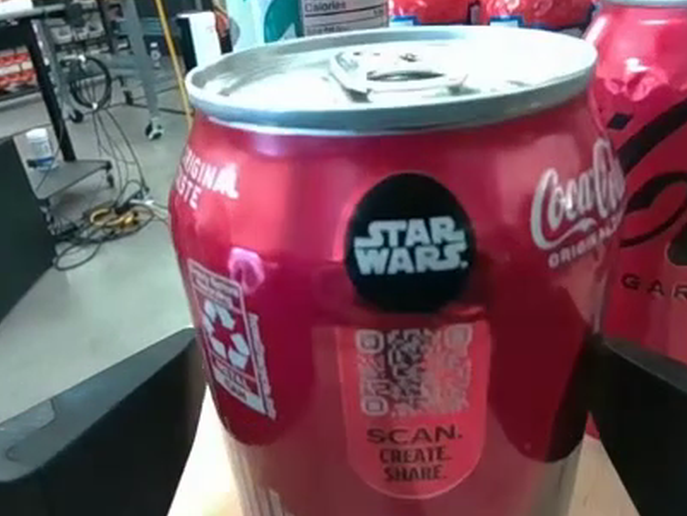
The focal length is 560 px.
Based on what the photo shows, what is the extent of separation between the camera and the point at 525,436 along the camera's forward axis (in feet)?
0.269

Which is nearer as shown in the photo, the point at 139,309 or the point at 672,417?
the point at 672,417

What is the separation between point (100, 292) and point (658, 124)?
234.4cm

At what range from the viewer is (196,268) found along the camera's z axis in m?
0.077

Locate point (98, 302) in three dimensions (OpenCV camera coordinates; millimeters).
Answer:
(-951, 172, 2148)

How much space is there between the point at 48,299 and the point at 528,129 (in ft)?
8.009

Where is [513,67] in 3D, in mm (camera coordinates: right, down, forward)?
(22, -25, 73)

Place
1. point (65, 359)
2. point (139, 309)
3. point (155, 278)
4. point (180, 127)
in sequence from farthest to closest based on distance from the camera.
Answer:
point (180, 127) > point (155, 278) > point (139, 309) > point (65, 359)

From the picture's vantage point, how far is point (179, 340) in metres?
0.099

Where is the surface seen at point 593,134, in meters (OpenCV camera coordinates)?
(0.034, -0.017, 0.074)

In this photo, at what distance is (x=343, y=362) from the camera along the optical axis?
2.80 inches

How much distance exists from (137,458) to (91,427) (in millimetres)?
14

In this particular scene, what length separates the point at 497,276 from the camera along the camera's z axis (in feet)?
0.220

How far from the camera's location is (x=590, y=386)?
0.334ft

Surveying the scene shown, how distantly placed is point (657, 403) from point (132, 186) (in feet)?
10.692

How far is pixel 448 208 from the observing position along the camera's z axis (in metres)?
0.064

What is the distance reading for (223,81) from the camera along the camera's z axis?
7.8 cm

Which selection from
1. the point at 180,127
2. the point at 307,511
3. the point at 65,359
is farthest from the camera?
the point at 180,127

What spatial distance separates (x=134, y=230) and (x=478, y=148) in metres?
2.801

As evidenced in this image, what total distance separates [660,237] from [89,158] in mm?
3625

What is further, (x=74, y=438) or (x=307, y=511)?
(x=307, y=511)

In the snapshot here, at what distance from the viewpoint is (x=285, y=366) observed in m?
0.074

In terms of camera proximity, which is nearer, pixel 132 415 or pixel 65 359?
pixel 132 415
